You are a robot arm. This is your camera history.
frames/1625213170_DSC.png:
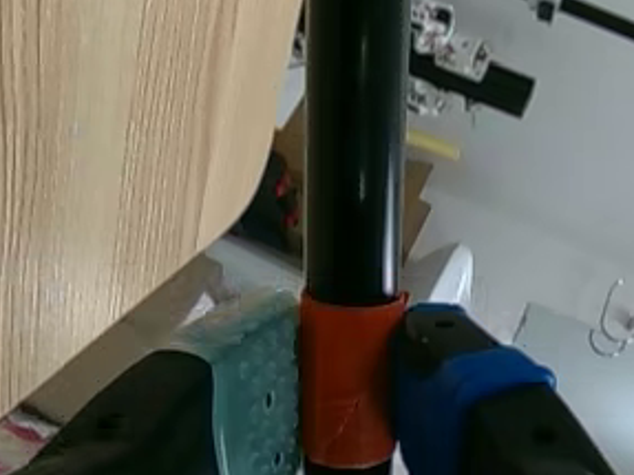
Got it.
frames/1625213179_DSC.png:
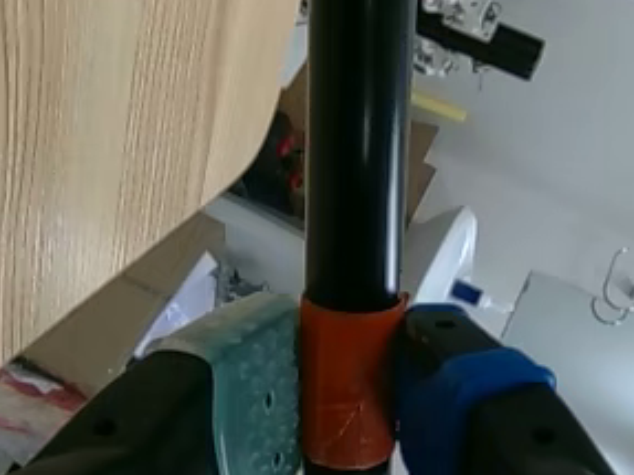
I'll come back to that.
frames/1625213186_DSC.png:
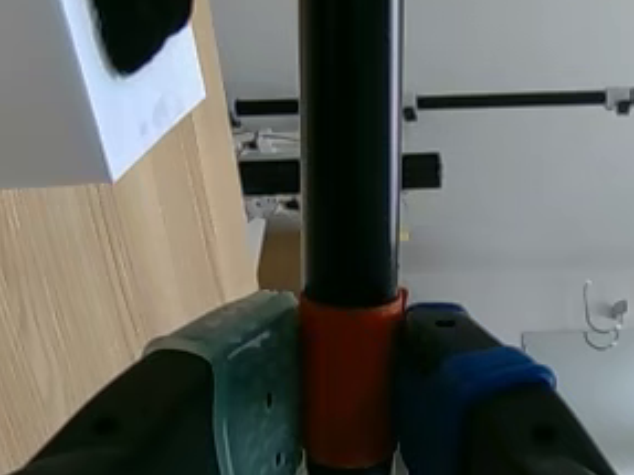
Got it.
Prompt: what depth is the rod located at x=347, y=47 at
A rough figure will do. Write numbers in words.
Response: One hundred three millimetres

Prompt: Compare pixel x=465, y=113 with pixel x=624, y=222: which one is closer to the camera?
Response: Pixel x=465, y=113

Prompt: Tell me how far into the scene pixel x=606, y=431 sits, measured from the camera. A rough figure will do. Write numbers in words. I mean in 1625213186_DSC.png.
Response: Two thousand four hundred fifty-one millimetres

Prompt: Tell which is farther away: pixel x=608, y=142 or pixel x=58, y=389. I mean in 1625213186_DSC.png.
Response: Pixel x=608, y=142

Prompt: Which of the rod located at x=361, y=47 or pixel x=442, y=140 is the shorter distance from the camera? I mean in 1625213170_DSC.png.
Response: The rod located at x=361, y=47

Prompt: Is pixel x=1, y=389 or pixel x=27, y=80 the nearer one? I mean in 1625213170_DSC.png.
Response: Pixel x=27, y=80

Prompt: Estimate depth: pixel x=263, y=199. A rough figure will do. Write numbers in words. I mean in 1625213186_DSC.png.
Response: Two thousand one hundred sixty-four millimetres

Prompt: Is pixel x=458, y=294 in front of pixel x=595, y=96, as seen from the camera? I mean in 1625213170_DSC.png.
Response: No

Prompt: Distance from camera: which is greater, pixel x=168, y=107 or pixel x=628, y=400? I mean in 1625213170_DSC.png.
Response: Pixel x=628, y=400

